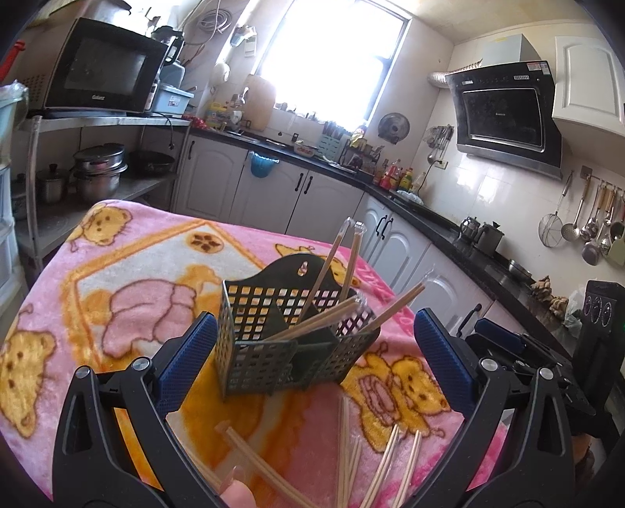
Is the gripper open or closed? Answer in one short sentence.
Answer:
The gripper is open.
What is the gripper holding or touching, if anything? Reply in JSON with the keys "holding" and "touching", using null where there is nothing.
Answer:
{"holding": null, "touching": null}
What is the distance between the camera and the dark green slotted utensil basket @ (x=253, y=364)? Tell me briefly.
Answer:
Depth: 20.7 cm.
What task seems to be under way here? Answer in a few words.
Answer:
Putting chopsticks into a basket
